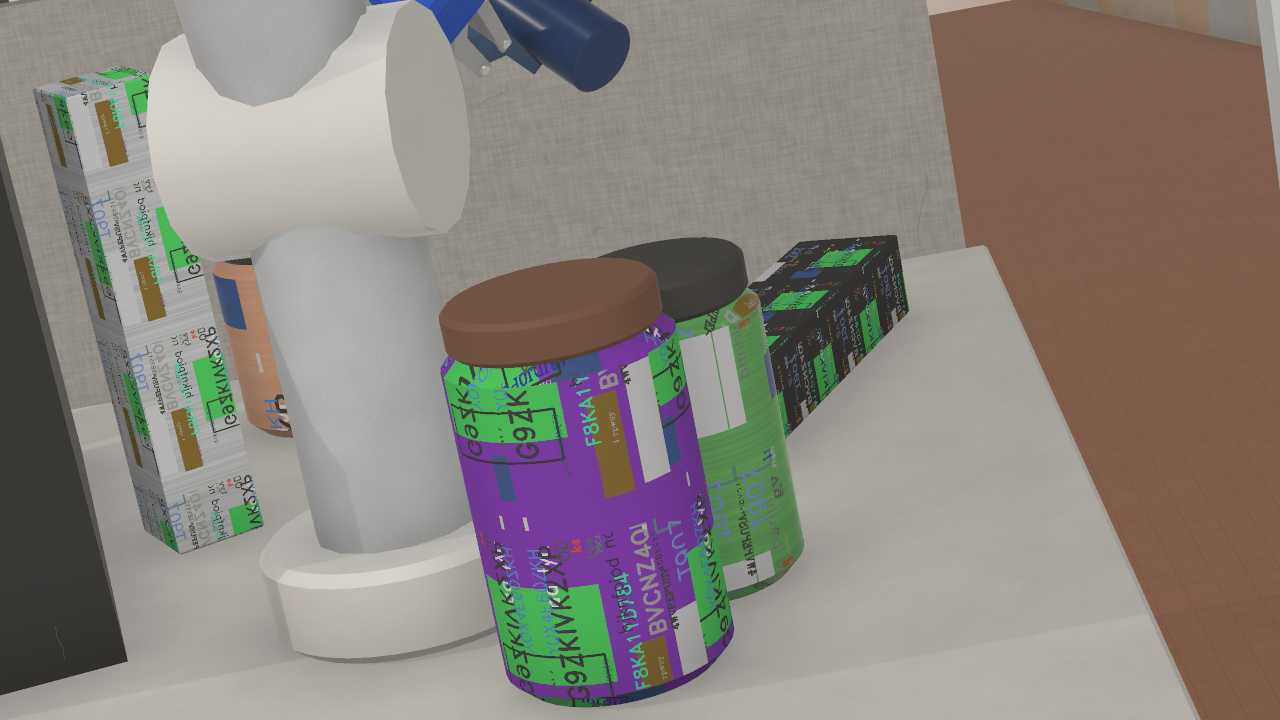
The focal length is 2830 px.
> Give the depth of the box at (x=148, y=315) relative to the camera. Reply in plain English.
115.0 cm from the camera.
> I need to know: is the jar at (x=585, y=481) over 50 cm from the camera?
Yep
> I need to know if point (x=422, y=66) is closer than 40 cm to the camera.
Nope
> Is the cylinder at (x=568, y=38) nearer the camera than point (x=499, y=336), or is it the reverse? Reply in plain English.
The closer one is point (x=499, y=336).
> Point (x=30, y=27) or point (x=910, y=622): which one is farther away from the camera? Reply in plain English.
It's point (x=30, y=27).
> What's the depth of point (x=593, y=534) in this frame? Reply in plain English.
Around 91.8 cm.
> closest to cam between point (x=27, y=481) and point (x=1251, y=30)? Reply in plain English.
Point (x=27, y=481) is closer to the camera.
